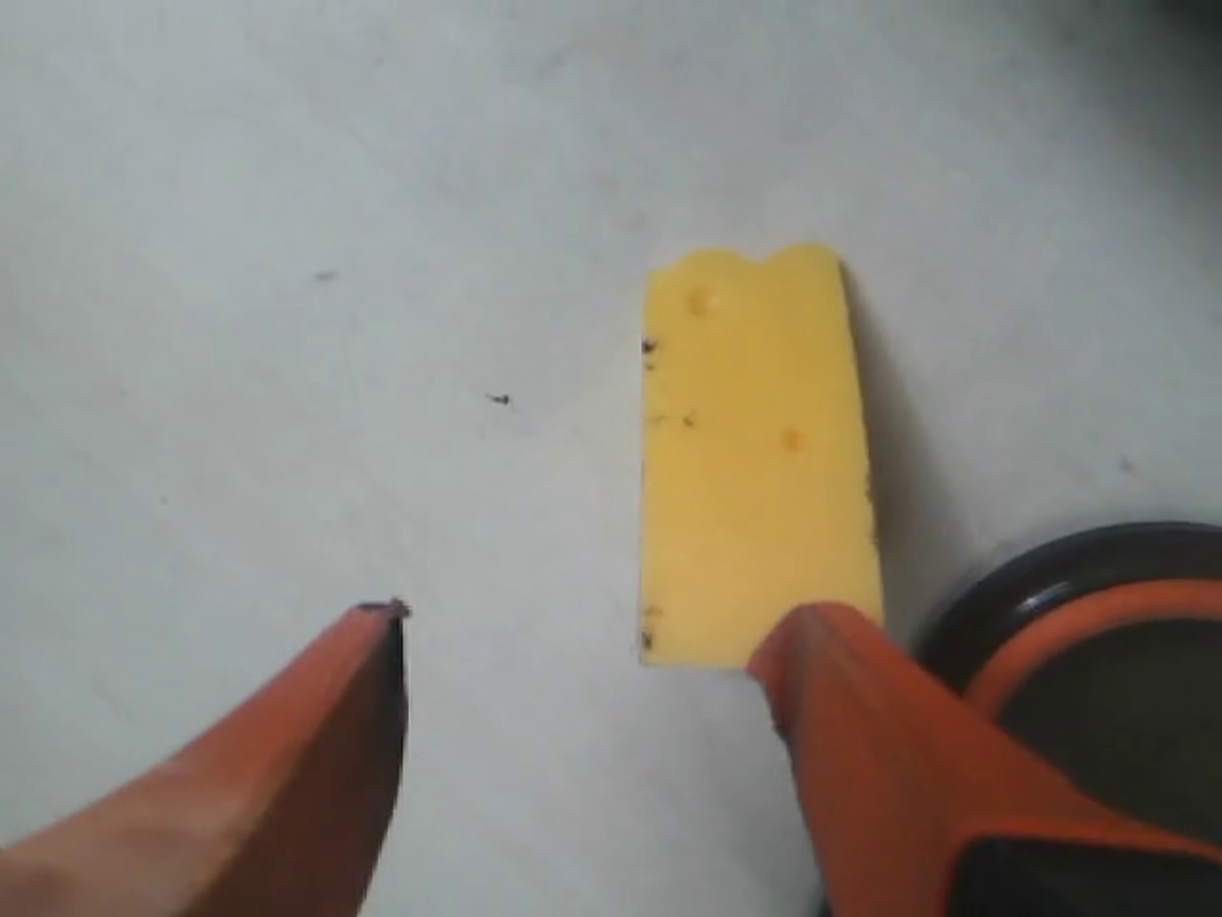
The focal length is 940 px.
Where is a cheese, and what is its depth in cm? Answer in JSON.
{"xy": [757, 514], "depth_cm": 13.4}
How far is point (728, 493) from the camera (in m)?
0.136
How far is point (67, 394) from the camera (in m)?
0.184
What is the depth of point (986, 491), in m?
0.160
